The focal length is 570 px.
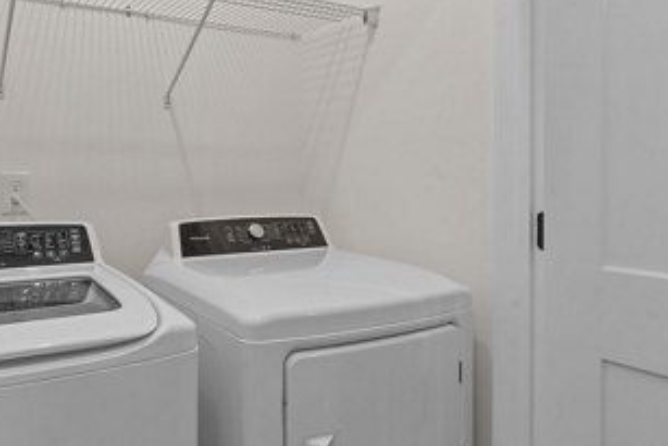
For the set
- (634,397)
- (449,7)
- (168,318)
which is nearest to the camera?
(168,318)

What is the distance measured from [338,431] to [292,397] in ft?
0.50

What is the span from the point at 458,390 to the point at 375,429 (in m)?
0.30

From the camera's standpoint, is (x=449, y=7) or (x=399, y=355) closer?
(x=399, y=355)

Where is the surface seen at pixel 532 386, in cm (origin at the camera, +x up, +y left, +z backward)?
(-42, -50, -163)

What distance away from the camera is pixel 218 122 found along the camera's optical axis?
2.28m

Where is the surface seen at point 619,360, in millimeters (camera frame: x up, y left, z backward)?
(-304, -623, -1437)

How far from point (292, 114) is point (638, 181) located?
1.46 m

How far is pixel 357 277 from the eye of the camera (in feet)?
5.73

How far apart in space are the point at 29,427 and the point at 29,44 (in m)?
1.39

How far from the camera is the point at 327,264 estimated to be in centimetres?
196

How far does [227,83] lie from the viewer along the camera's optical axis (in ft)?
7.51

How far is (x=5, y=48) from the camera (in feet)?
5.47

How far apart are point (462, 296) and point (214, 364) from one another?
0.70 meters

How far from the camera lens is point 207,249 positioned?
187 centimetres

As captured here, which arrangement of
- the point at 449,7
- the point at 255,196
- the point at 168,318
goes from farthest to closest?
1. the point at 255,196
2. the point at 449,7
3. the point at 168,318

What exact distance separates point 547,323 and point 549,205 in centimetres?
30

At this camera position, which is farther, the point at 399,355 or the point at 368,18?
the point at 368,18

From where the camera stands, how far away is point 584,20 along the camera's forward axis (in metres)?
1.43

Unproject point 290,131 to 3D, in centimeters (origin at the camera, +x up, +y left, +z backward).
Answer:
(41, 21, -251)

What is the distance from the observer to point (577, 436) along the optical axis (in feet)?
5.02

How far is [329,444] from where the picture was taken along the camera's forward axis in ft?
4.57

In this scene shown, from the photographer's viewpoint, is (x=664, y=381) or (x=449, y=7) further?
(x=449, y=7)
